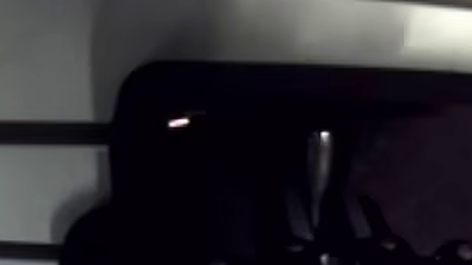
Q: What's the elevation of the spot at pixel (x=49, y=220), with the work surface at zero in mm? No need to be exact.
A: 0
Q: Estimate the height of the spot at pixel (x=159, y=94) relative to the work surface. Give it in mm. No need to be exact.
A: 16
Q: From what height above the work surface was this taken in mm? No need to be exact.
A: 150
